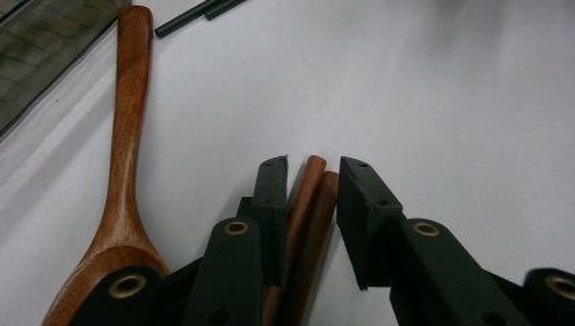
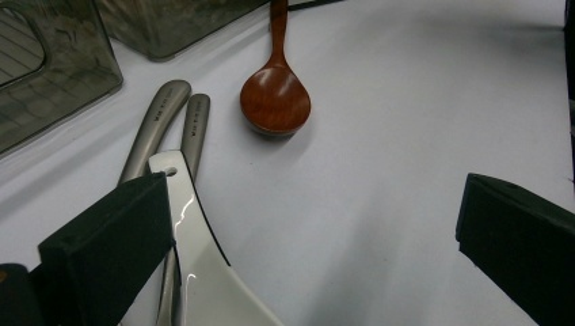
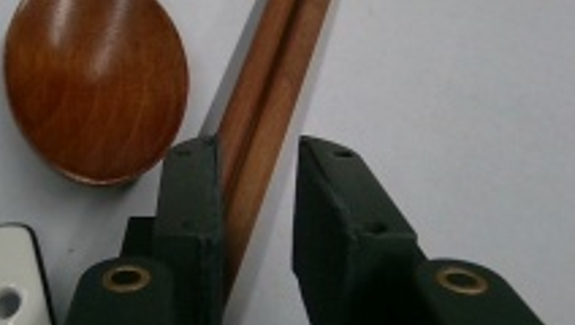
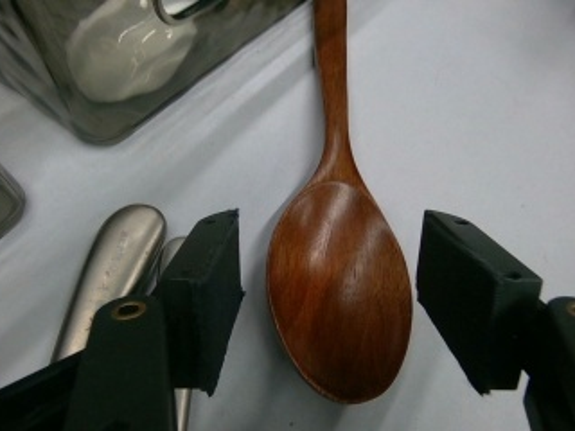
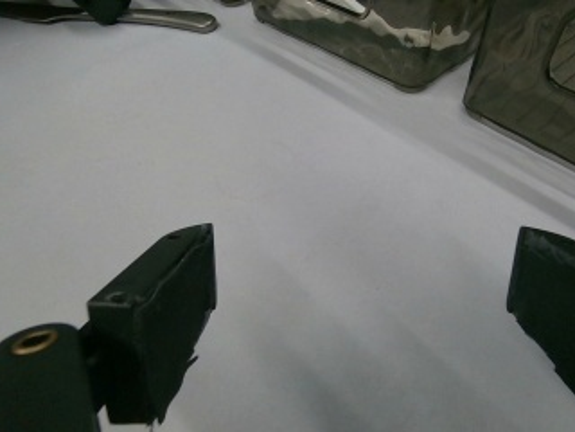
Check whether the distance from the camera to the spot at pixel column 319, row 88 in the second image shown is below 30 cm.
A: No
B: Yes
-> B: Yes
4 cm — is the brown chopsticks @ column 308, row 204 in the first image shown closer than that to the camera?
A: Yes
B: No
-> B: No
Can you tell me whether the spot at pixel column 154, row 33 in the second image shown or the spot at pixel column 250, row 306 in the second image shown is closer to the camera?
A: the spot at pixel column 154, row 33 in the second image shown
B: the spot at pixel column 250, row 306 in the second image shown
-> B: the spot at pixel column 250, row 306 in the second image shown
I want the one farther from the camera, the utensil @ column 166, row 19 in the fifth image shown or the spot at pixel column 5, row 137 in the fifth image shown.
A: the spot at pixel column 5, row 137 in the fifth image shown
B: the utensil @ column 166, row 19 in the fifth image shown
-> B: the utensil @ column 166, row 19 in the fifth image shown
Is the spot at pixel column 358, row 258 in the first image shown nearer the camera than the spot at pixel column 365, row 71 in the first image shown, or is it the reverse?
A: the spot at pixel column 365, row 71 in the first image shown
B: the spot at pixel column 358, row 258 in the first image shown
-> B: the spot at pixel column 358, row 258 in the first image shown
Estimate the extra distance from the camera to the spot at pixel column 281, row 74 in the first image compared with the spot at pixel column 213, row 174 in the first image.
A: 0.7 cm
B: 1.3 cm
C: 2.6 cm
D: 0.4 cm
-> C: 2.6 cm
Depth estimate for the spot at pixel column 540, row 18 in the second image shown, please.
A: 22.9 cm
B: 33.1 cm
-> B: 33.1 cm
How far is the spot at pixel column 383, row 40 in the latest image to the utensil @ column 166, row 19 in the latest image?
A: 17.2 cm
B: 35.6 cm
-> A: 17.2 cm
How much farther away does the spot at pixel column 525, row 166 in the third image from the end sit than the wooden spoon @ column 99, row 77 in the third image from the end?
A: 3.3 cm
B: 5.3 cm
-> A: 3.3 cm
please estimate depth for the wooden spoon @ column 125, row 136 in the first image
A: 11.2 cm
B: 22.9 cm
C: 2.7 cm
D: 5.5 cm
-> A: 11.2 cm
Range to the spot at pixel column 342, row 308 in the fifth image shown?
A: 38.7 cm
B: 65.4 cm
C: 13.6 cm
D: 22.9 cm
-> C: 13.6 cm
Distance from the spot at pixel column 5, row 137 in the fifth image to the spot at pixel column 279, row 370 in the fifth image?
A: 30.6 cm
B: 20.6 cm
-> B: 20.6 cm
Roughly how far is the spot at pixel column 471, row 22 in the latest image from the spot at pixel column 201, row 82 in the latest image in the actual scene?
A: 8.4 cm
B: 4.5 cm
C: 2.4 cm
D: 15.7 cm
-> D: 15.7 cm
